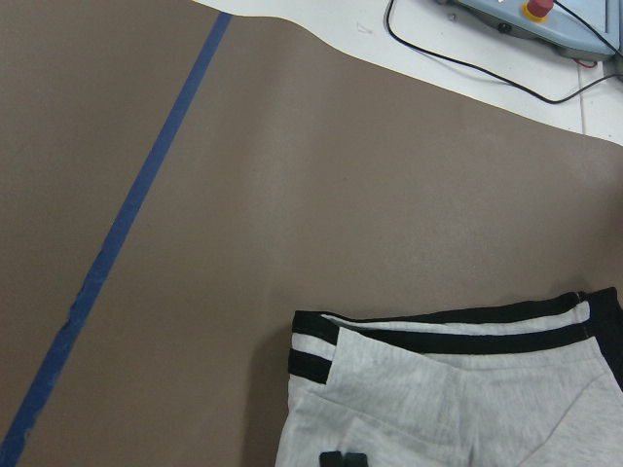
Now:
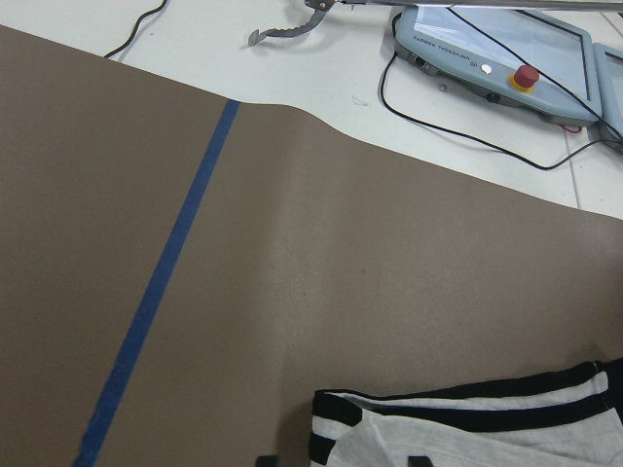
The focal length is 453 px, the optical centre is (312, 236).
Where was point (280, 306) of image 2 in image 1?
[262, 224]
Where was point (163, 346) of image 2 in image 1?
[140, 257]
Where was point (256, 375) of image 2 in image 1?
[234, 288]
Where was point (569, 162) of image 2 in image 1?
[580, 97]
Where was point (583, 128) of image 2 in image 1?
[598, 63]
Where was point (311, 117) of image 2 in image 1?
[303, 33]
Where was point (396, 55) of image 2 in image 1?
out of view
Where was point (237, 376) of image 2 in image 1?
[214, 288]
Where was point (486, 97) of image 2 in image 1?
[497, 28]
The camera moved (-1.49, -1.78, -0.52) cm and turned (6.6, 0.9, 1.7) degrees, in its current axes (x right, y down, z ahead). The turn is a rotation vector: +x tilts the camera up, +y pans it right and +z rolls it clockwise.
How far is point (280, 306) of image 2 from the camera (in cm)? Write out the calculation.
In image 1: (262, 224)
Lens distortion: small
Without the rotation = (262, 224) rotated by (-6.6, -0.9, -1.7) degrees = (255, 278)
Shift in y = 278 - 306 = -28 px
Pixels from centre = 278 - 236 = 42 px
Depth = (focal length * move down - pixels from centre * move ahead) / shift = (453 * (-1.78) - 42 * (-0.52)) / (-28) = (-806.34 - (-21.84)) / (-28) = -784.5 / (-28) = 28.0 cm
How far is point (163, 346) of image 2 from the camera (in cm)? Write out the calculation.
In image 1: (140, 257)
Lens distortion: small
Without the rotation = (140, 257) rotated by (-6.6, -0.9, -1.7) degrees = (131, 315)
Shift in x = 131 - 163 = -32 px
Pixels from centre = 131 - 312 = -181 px
Depth = (focal length * move right - pixels from centre * move ahead) / shift = (453 * (-1.49) - (-181) * (-0.52)) / (-32) = (-674.97 - 94.12) / (-32) = -769.09 / (-32) = 24.0 cm
